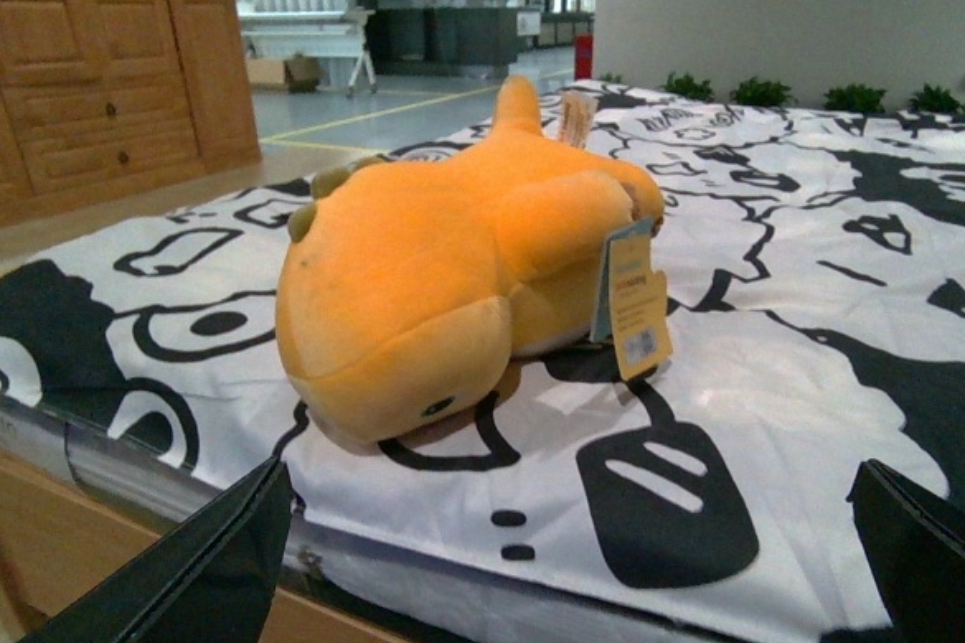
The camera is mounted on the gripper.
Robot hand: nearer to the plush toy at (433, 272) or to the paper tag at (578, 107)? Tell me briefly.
The answer is the plush toy.
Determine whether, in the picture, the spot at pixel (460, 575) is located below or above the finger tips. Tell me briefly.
The spot at pixel (460, 575) appears below the finger tips in the picture.
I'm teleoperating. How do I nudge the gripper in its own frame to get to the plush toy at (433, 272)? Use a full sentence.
You'd move 4.5 cm to the left, 5.1 cm down and 19.2 cm forward.
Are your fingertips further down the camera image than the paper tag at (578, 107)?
Yes.
